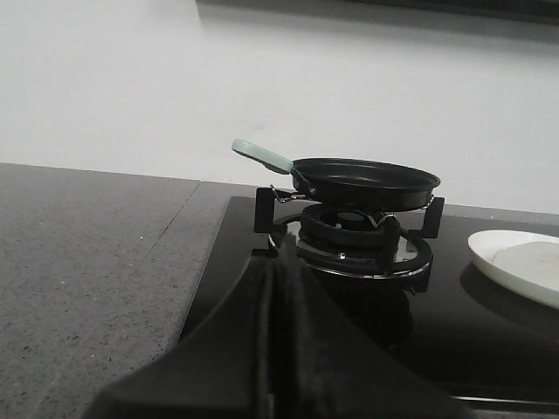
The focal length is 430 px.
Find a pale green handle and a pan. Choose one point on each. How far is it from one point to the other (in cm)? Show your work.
Pale green handle: at (278, 163), depth ~ 41.9 cm
Pan: at (352, 175), depth ~ 53.1 cm
Difference across the image ~ 9.2 cm
Depth difference = 53.1 - 41.9 = 11.2 cm
Distance = sqrt(difference across the image**2 + depth difference**2) = sqrt(9.2**2 + 11.2**2) = 14.5 cm
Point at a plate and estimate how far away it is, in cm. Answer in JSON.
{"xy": [484, 243], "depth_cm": 49.4}
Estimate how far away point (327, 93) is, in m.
0.708
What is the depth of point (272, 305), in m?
0.106
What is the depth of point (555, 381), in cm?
27.8
